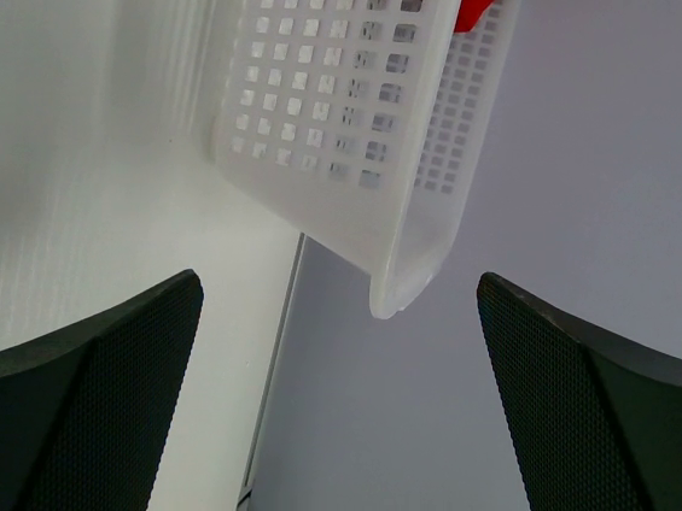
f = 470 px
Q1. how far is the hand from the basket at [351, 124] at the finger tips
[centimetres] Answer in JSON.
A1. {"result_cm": 5.8}

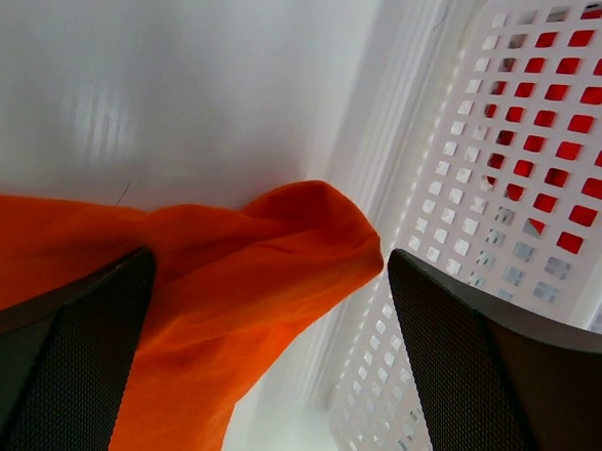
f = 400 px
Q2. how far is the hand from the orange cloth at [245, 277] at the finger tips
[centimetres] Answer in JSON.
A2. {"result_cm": 1.3}

